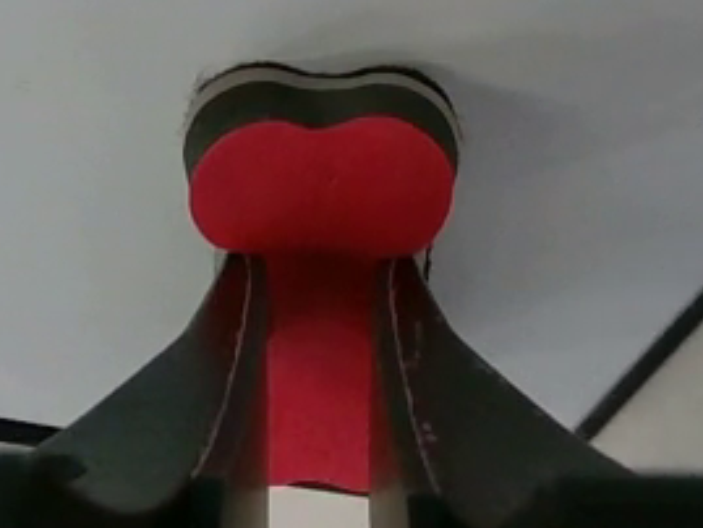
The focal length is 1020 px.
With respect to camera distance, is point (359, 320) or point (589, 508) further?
point (359, 320)

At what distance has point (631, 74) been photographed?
0.152m

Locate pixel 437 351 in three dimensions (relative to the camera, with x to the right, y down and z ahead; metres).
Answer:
(0.009, 0.009, 0.105)

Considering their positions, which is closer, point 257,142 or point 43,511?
point 43,511

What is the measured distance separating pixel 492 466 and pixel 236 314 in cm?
4.8

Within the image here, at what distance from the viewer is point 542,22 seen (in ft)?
0.474

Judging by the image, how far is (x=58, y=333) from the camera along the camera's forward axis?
0.585ft

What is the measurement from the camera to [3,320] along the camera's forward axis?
0.579 ft

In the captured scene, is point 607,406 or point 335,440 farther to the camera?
point 607,406

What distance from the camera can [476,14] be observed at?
0.471 feet

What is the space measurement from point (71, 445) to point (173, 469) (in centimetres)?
1.1

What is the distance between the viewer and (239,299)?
0.404 ft

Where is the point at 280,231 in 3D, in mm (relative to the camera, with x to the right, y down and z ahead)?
(-10, -5, 140)

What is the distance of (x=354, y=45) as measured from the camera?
147mm

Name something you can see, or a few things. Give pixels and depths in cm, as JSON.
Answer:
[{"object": "eraser", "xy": [322, 184], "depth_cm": 13.7}]

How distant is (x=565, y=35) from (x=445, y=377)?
6.8 cm

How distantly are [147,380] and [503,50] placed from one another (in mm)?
77

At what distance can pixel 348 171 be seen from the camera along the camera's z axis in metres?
0.136
